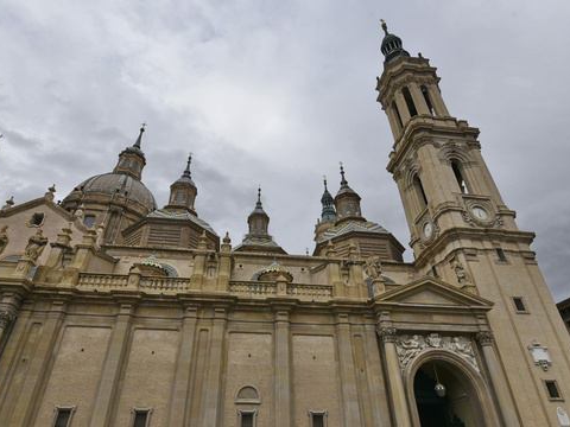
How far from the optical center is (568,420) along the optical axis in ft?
61.8

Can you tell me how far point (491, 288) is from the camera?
904 inches

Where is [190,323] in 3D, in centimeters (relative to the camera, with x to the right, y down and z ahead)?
(-449, 523, 1728)

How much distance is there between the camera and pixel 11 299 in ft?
52.8

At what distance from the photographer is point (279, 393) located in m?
16.1

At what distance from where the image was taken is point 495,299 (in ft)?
73.8

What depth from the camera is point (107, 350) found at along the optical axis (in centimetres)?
1627

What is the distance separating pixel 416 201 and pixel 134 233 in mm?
23803

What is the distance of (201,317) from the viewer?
17613 millimetres

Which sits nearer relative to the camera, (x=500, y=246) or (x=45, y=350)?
(x=45, y=350)

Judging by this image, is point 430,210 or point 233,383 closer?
point 233,383

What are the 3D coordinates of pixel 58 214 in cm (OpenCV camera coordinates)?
(-1658, 5, 2631)

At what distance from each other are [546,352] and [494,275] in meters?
4.84

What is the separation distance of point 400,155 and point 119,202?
97.3 feet

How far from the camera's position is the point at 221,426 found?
50.2 ft

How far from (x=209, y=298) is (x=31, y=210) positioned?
17.6m

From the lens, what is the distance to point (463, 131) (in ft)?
104

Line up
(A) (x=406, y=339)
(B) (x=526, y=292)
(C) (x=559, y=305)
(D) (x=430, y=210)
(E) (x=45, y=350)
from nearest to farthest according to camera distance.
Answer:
(E) (x=45, y=350), (A) (x=406, y=339), (B) (x=526, y=292), (D) (x=430, y=210), (C) (x=559, y=305)

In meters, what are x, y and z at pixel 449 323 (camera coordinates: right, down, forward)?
(8.57, 5.75, 19.49)

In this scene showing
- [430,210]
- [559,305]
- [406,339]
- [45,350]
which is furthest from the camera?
[559,305]

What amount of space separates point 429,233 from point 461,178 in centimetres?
602

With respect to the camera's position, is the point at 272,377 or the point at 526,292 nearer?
the point at 272,377

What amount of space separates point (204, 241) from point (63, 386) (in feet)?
30.2
